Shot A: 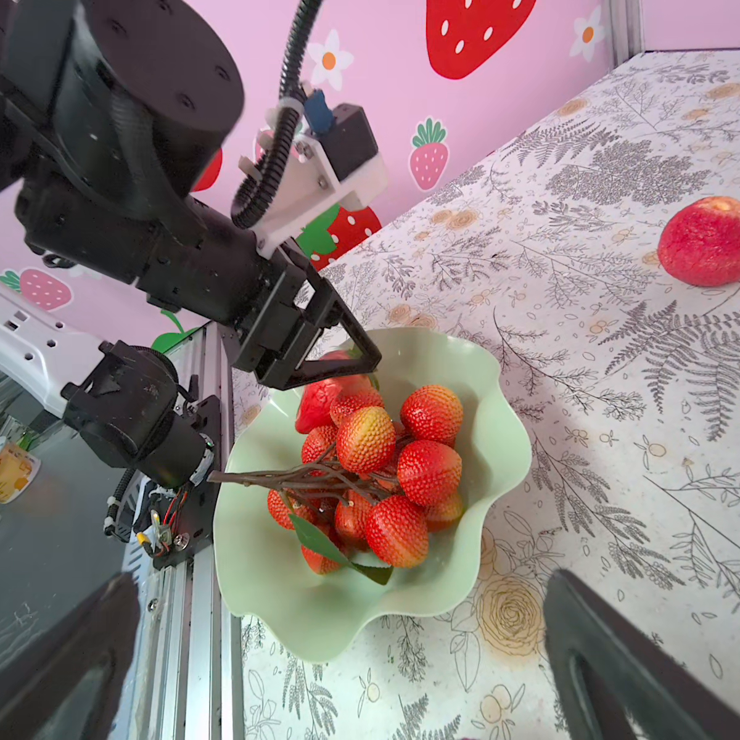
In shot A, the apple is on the right.
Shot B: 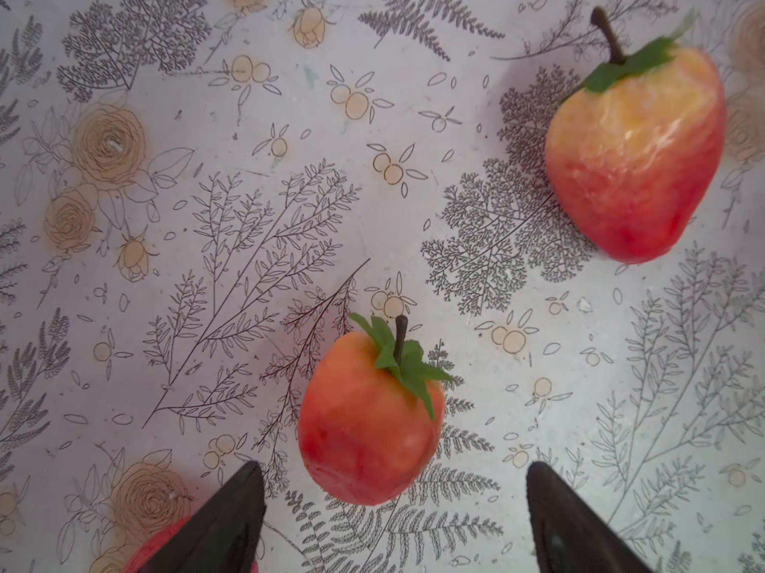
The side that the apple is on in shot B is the right.
